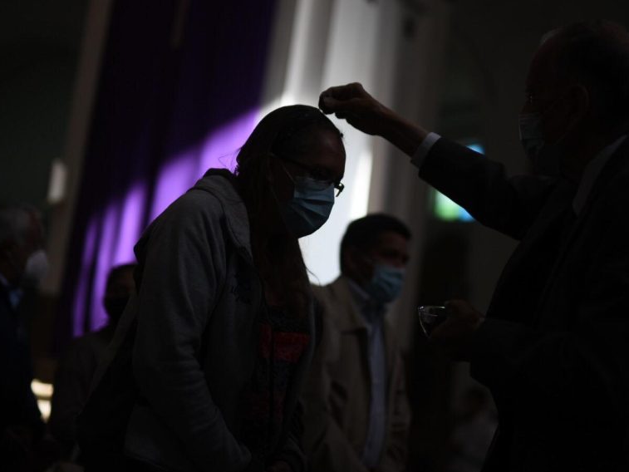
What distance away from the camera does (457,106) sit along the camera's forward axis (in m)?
19.7

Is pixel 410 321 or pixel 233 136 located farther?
pixel 410 321

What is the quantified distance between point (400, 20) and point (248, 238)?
5.28 metres

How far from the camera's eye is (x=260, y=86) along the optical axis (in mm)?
5897

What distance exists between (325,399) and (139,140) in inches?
135

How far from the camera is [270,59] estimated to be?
19.4 ft

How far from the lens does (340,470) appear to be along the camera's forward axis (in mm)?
3111

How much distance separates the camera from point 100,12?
6.51 m

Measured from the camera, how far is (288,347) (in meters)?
2.23

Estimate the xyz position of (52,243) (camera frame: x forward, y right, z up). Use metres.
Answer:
(6.35, -1.95, -0.06)

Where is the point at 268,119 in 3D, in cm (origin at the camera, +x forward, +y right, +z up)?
(235, -12, 32)

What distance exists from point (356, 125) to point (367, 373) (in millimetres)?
1474

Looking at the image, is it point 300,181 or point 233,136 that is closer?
point 300,181

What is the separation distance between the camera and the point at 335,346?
3334mm

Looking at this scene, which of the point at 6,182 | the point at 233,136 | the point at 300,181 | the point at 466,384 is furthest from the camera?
the point at 6,182

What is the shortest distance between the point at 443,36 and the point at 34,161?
11298 mm

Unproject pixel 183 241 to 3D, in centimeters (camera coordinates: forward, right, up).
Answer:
(198, -30, -1)

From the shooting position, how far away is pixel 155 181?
19.5 ft

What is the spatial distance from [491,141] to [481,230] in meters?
1.49

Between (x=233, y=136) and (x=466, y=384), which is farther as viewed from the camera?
(x=466, y=384)

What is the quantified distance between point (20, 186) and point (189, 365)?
15.6m

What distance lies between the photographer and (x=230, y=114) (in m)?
5.89

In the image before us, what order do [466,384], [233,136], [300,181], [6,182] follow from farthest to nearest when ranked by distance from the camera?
[6,182], [466,384], [233,136], [300,181]
